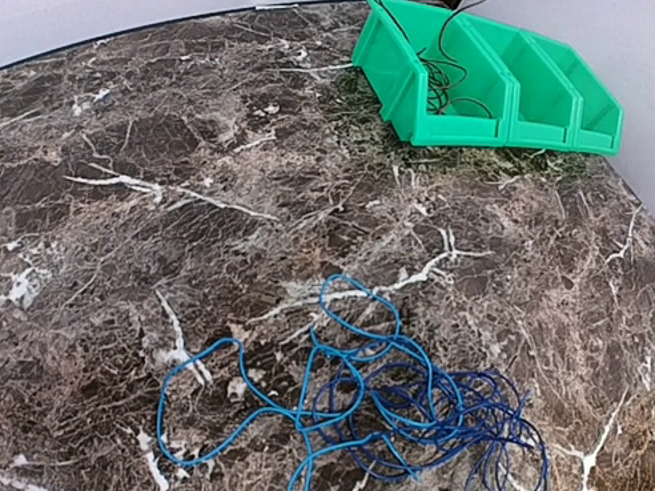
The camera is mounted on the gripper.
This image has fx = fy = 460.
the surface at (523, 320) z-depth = 37 cm
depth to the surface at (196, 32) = 45 cm
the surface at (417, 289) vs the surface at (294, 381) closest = the surface at (294, 381)
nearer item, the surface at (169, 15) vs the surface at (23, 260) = the surface at (23, 260)
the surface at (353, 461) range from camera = 26 cm
